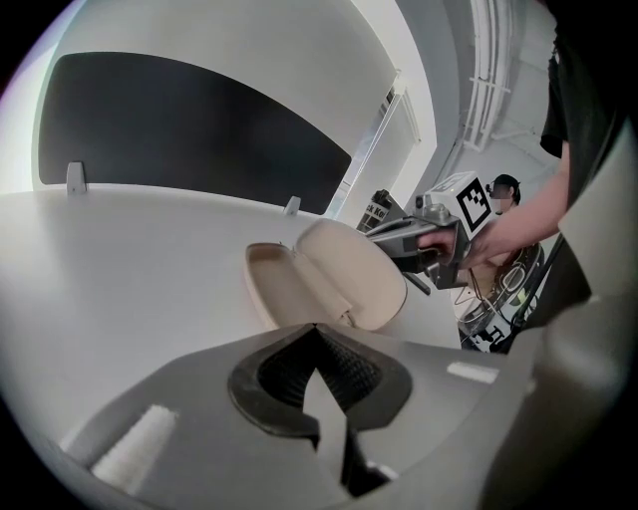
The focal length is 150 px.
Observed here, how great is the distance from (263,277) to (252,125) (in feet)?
1.02

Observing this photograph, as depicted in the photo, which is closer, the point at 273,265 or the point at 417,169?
the point at 273,265

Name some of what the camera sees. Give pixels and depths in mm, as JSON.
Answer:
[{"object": "case", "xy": [323, 285], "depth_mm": 195}]

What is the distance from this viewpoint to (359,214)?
4.067ft

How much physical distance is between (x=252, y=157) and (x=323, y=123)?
0.43m

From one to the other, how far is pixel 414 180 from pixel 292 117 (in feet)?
4.91

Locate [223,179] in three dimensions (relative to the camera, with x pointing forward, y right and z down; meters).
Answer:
(0.282, -0.205, -0.161)

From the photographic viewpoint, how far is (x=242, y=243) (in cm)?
22.7

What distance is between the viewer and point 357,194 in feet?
3.44

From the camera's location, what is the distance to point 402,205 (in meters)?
1.38

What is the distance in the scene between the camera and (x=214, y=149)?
0.760ft

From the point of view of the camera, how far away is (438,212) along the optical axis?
0.16 m

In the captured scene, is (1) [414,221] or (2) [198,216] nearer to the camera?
(1) [414,221]

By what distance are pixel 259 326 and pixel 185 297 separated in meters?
0.08

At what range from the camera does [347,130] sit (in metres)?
0.61

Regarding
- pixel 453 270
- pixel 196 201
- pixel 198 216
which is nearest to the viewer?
pixel 453 270

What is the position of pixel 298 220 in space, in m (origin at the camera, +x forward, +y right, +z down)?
(0.447, -0.056, -0.097)

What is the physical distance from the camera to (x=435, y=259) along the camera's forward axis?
0.596 ft
